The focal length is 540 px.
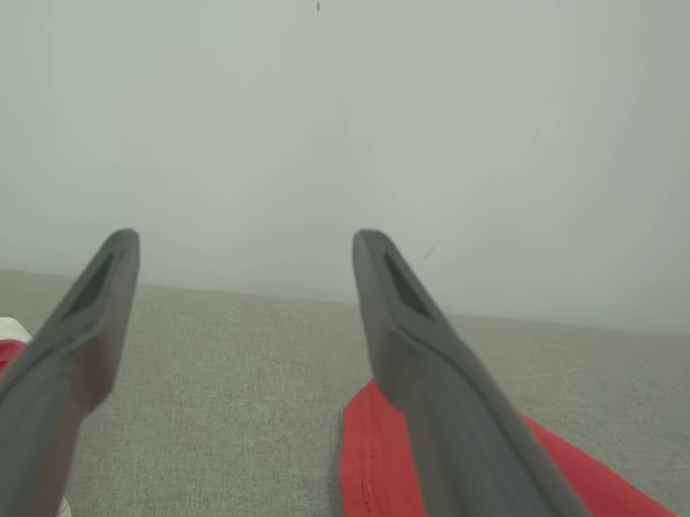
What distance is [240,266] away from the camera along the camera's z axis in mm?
575

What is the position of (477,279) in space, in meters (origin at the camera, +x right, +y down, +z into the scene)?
(0.150, 0.023, 0.664)

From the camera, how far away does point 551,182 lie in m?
0.635

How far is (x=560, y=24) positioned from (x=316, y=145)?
0.270 metres

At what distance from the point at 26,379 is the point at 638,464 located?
382mm

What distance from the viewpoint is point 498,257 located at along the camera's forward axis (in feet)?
2.163

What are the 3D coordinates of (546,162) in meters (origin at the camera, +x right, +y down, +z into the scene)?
(0.214, -0.106, 0.625)

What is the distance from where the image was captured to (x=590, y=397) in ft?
1.382

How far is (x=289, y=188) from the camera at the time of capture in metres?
0.554

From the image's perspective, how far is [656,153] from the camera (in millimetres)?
658

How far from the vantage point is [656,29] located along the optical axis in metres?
0.597

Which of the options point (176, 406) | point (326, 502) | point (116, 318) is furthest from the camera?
point (176, 406)

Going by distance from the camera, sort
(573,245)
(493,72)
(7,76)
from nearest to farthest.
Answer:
1. (7,76)
2. (493,72)
3. (573,245)

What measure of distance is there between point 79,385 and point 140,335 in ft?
0.969

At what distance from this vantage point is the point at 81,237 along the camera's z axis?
513 mm

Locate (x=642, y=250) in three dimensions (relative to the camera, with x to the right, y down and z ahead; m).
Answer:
(0.348, -0.011, 0.709)

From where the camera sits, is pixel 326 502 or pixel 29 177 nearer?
pixel 326 502

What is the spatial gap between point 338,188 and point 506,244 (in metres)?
0.213

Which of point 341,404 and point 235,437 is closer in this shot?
point 235,437

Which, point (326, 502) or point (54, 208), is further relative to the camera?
point (54, 208)

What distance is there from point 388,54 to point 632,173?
32.2 cm

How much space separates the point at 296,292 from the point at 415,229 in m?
0.149

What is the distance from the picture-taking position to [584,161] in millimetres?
636
